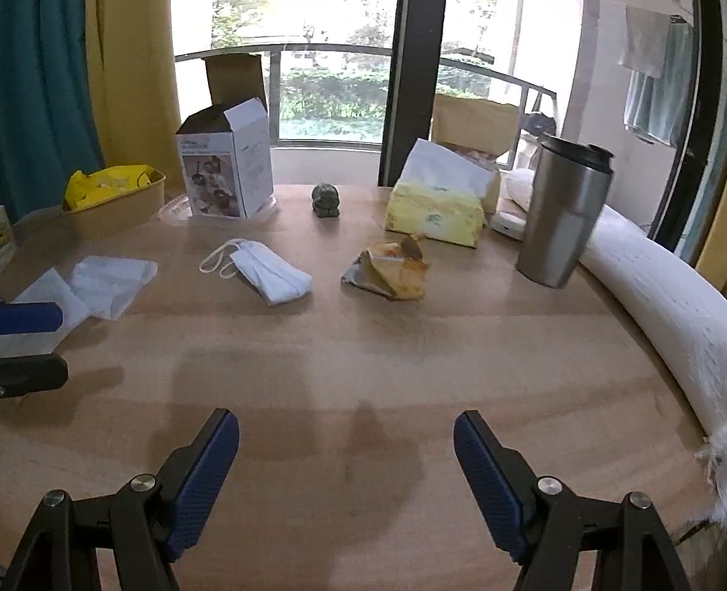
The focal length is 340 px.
- Taking point 518,553 as the closer one, how much farther is point 268,72? Answer in centimeters. Answer in a sentence.
- The distance from the camera to point 268,72 exceeds that to point 518,553 by 154.3 cm.
- I'm wondering how far point 248,341 is from point 268,72. Answer in centimeters. Answer in a sentence.
- Point 248,341 lies at a distance from point 268,72 of about 193.7 cm.
- In terms of distance to the camera, which is greater: point 409,285 or point 248,341? Answer in a sentence.
- Of point 409,285 and point 248,341, the one sitting further away is point 409,285.
- Say the depth of point 533,107. Answer in centimeters. Answer in a sentence.
- Relative to the camera, point 533,107 sits at a depth of 183.0 cm.
- Is point 434,487 located more distant from the camera compared to point 186,565? True or false?
- true
